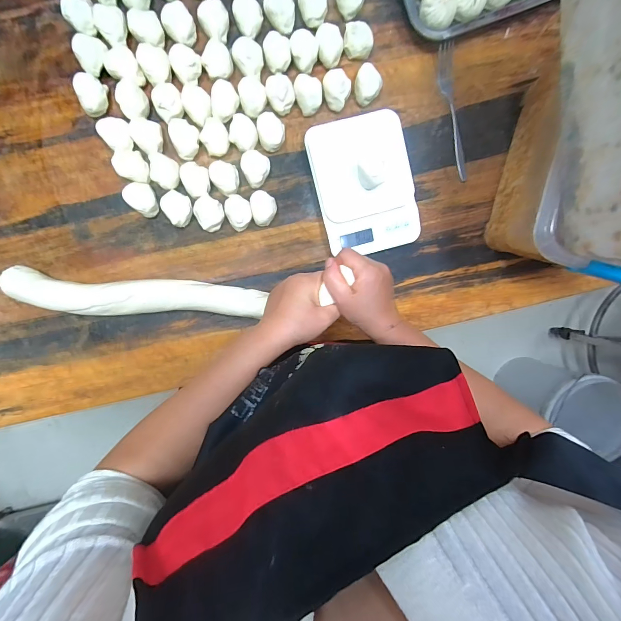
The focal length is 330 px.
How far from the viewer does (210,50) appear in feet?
1.588

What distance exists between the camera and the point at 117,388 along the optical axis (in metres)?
0.553

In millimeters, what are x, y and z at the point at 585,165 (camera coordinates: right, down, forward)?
(284, -150, 346)

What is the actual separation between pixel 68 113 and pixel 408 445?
0.635m

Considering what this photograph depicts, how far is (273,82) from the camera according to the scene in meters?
0.488

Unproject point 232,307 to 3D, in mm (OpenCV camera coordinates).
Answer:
(-115, -4, 492)

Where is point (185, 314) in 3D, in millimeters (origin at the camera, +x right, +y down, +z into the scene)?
(-204, 7, 545)

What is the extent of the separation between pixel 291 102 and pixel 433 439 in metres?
0.495

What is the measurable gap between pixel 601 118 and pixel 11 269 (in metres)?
0.745

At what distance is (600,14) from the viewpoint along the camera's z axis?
1.010ft

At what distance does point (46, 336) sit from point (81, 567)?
0.459 m

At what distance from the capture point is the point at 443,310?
0.576 meters

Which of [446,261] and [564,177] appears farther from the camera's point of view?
[446,261]

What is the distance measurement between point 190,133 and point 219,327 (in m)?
0.298

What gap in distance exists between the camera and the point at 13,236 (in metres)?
0.518

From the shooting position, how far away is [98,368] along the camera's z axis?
21.63 inches

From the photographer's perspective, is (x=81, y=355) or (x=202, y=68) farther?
(x=81, y=355)

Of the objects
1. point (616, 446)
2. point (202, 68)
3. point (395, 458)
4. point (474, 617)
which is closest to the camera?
point (474, 617)

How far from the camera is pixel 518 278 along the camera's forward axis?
1.950ft

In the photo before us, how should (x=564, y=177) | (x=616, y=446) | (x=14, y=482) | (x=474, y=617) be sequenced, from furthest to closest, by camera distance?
(x=14, y=482) → (x=616, y=446) → (x=564, y=177) → (x=474, y=617)

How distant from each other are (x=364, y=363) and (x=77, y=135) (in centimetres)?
54.5

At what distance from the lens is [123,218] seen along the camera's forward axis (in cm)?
52.4

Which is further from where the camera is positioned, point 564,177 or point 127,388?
point 127,388
